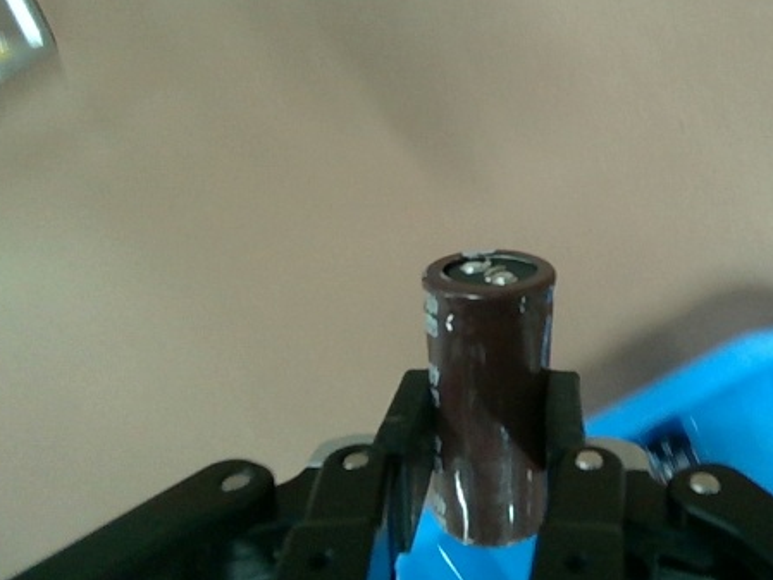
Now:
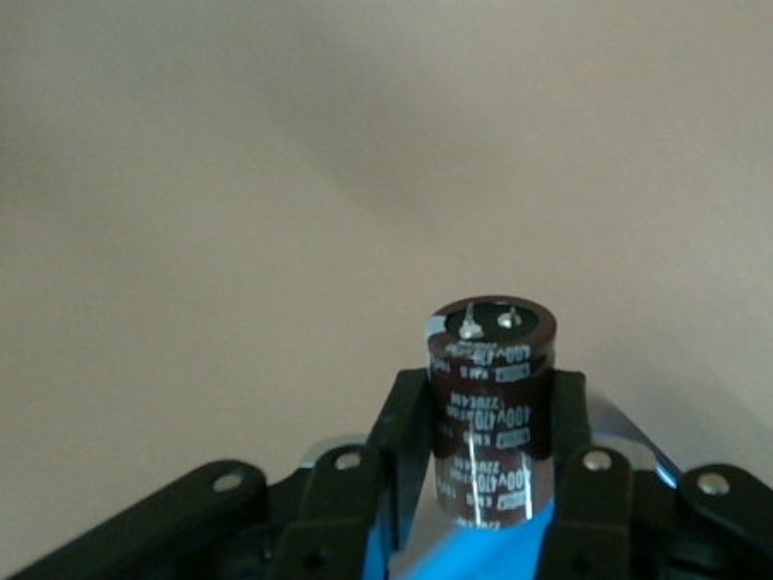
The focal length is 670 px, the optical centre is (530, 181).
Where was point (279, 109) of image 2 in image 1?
out of view
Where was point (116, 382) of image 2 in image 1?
[306, 188]
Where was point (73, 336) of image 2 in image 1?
[272, 135]
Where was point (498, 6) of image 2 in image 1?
out of view
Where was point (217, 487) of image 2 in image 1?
on the gripper
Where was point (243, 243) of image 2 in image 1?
[453, 69]
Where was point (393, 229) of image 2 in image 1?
[612, 80]
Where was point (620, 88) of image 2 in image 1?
out of view
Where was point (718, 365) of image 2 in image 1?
out of view
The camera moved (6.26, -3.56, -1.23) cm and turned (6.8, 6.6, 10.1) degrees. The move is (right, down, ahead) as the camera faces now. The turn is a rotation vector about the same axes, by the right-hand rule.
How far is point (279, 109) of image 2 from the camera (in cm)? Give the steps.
In image 1: out of view, so can't triangulate
Depth ≈ 32.0 cm
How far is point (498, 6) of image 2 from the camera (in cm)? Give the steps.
In image 1: out of view, so can't triangulate
Depth ≈ 30.9 cm
